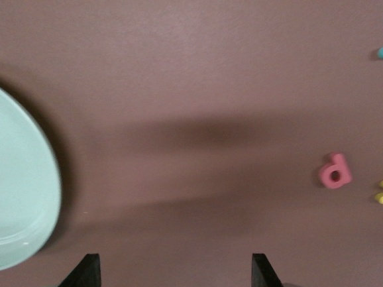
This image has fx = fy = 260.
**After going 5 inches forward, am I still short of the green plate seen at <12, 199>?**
no

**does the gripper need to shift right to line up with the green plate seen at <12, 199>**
no

